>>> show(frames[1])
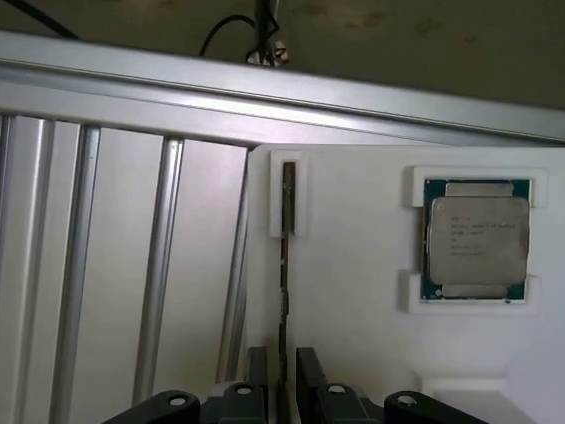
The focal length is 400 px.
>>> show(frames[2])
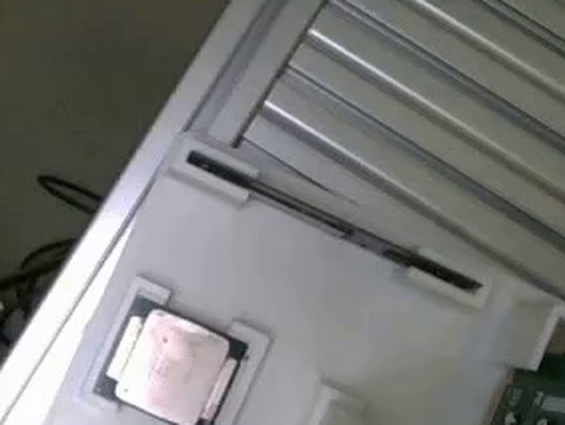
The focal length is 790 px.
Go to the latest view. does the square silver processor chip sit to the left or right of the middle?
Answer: Left.
